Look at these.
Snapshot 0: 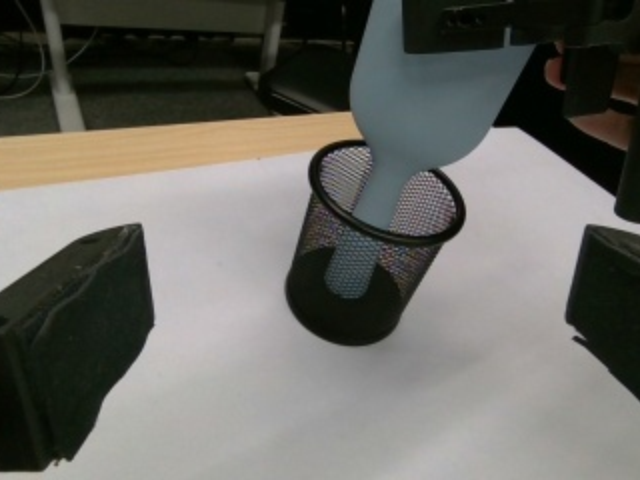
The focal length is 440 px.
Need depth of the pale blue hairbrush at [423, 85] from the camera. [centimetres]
roughly 19.5 cm
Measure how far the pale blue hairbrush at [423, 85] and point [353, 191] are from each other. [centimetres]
roughly 10.0 cm
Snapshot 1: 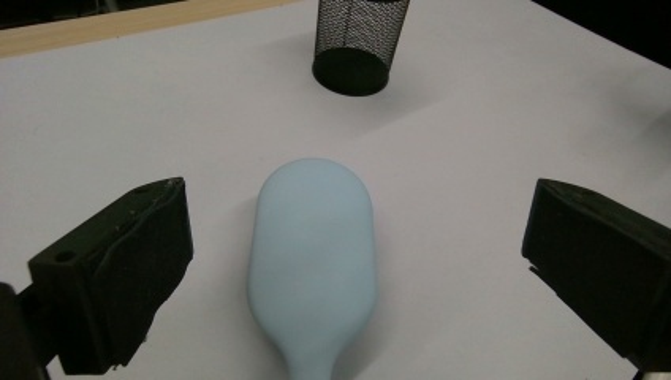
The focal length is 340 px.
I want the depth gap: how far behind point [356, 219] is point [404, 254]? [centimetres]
roughly 3.3 cm
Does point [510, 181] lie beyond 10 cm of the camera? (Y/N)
Y
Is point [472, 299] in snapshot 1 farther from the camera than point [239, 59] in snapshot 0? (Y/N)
N
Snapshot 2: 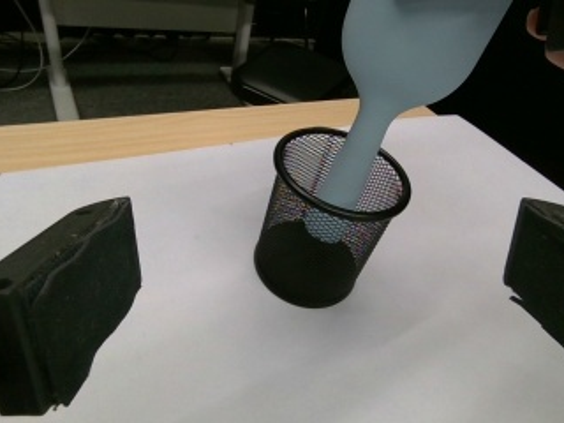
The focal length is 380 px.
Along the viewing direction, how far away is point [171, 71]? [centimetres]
roughly 182.2 cm
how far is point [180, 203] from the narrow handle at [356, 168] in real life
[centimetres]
roughly 16.0 cm
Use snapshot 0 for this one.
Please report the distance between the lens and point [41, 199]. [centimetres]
roughly 30.8 cm
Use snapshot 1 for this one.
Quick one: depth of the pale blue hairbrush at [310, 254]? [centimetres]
roughly 19.2 cm
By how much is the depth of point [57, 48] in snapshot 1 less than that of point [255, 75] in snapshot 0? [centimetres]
155.9 cm
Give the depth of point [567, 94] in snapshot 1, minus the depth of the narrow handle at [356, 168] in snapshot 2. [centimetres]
16.1 cm
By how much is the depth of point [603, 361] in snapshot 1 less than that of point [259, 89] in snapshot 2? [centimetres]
77.5 cm
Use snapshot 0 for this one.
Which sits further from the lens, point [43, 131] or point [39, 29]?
point [39, 29]
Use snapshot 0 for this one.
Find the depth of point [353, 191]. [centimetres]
roughly 28.3 cm
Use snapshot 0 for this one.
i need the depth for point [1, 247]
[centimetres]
roughly 27.2 cm
